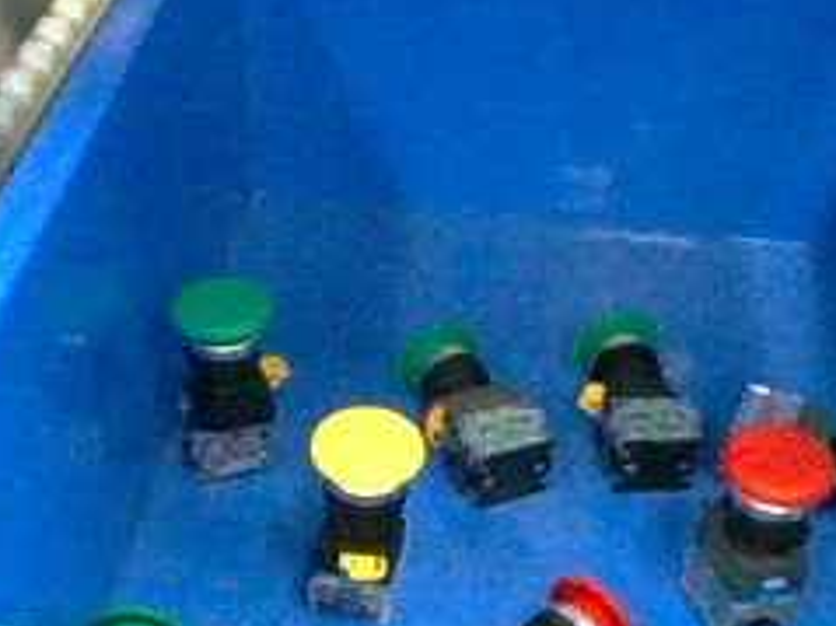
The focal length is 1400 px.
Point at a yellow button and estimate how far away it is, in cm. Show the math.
Position in the image: (369, 449)
Edges: (313, 452), (424, 452)
Span in the image = 424 − 313 = 111 px
Physical span ≈ 4.0 cm
Depth = focal length × physical span ÷ span in the image = 1400 × 4.0 ÷ 111 = 50.5 cm
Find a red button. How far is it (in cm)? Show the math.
Position in the image: (781, 466)
Edges: (722, 466), (834, 466)
Span in the image = 834 − 722 = 112 px
Physical span ≈ 3.9 cm
Depth = focal length × physical span ÷ span in the image = 1400 × 3.9 ÷ 112 = 48.8 cm
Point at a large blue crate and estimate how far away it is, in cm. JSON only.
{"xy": [813, 134], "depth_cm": 66.4}
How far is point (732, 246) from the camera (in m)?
0.71
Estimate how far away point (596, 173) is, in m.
0.69
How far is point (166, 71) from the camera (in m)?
0.52
